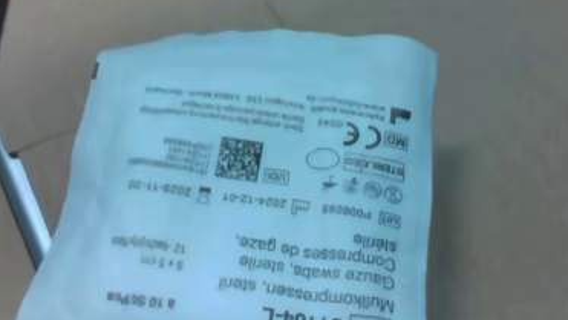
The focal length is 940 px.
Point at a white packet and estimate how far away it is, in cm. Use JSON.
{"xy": [225, 299], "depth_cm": 16.6}
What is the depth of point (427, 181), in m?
0.182
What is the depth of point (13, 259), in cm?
20.0
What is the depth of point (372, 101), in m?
0.187
